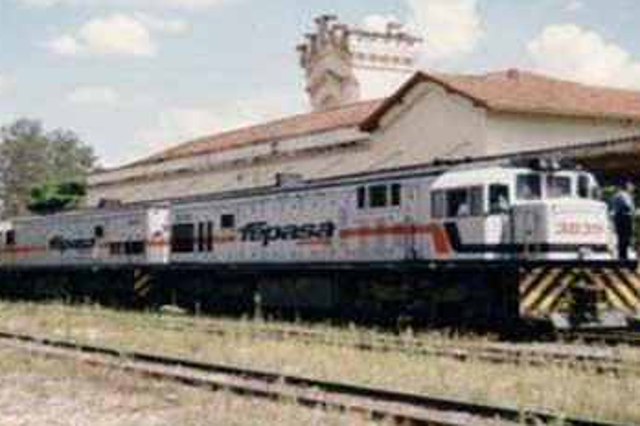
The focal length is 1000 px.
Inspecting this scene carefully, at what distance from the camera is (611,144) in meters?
18.4

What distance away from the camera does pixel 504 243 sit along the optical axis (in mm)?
16257

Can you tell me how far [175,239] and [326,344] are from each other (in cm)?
1058

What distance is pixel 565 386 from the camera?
1100cm

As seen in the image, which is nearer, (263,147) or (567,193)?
(567,193)

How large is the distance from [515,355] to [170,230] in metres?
13.9

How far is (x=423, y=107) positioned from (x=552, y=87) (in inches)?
183

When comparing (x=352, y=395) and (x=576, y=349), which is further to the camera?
(x=576, y=349)

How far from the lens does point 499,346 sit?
48.8 feet

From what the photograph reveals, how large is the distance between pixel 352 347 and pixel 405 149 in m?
15.0

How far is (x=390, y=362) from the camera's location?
13.4m

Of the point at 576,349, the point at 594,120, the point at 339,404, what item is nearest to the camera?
the point at 339,404

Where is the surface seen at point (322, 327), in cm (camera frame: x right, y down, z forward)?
(5, 219, 1898)

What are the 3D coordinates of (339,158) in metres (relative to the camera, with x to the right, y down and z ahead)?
(0.62, -1.75, 32.42)

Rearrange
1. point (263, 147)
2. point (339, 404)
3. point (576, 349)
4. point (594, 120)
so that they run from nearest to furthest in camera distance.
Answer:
point (339, 404), point (576, 349), point (594, 120), point (263, 147)

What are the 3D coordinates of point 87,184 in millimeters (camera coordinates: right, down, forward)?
(-11850, -1457, 50389)

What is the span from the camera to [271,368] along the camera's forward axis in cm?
1320

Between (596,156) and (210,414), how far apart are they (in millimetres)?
11501

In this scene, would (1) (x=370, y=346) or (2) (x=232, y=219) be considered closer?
(1) (x=370, y=346)

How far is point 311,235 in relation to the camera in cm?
2071

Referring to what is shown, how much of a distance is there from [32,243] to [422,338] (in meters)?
19.9

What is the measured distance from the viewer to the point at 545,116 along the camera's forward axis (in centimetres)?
2769

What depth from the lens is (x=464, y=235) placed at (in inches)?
658
